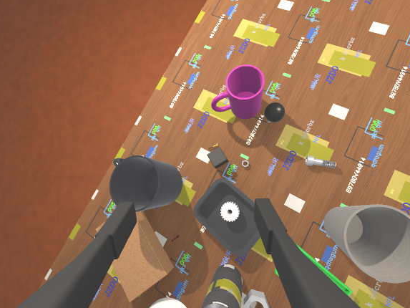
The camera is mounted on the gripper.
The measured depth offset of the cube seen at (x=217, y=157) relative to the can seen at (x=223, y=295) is 11.3 cm.
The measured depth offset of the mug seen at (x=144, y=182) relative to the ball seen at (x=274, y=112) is 7.2 cm.
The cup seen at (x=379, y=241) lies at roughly 28.6 cm from the camera.
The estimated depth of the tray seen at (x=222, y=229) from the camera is 37.6 cm.
